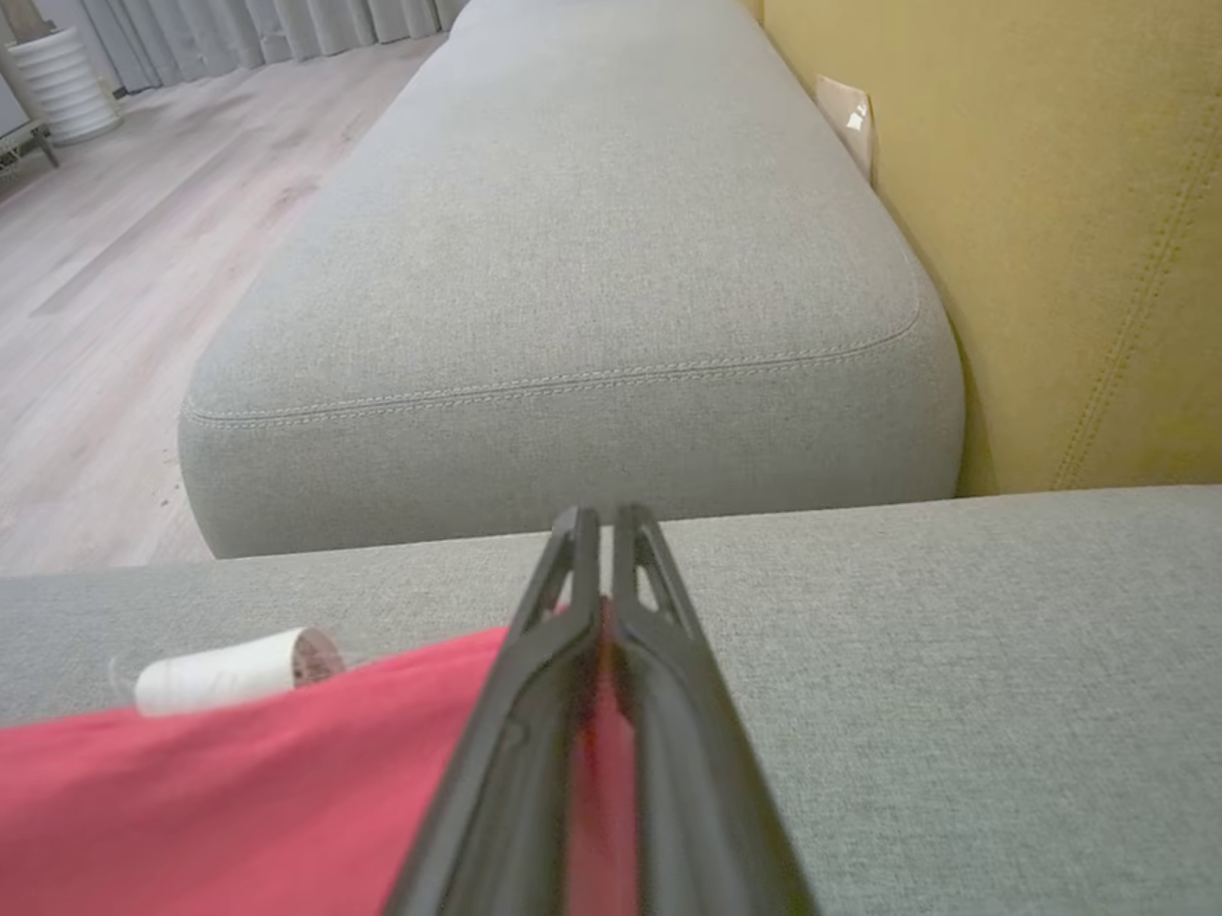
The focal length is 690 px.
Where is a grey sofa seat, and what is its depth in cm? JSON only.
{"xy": [592, 306], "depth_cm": 45.3}
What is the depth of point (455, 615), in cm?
26.6
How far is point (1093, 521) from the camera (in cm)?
27.2
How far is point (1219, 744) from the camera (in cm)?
18.8
